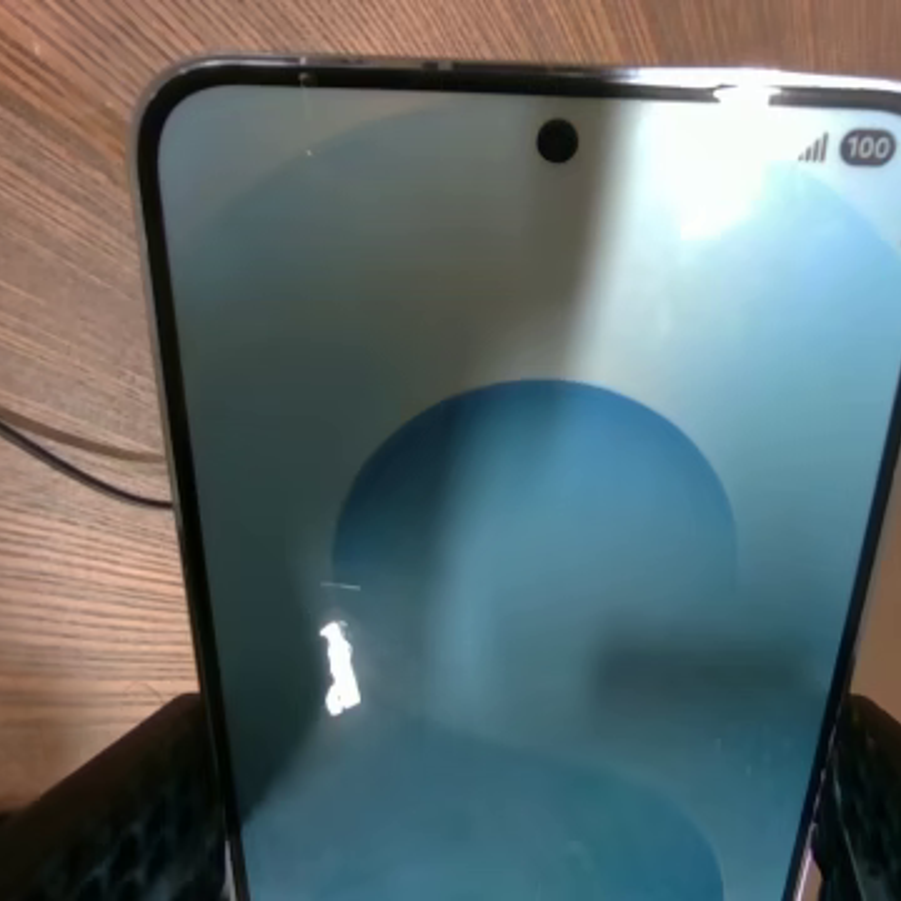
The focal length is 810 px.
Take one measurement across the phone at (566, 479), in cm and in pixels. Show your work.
Physical span ≈ 6.8 cm
Edge pixels: (173, 479), (889, 479)
Span in the image = 889 − 173 = 716 px
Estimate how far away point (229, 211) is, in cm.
6.6
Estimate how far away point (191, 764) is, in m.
0.09
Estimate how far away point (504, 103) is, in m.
0.06
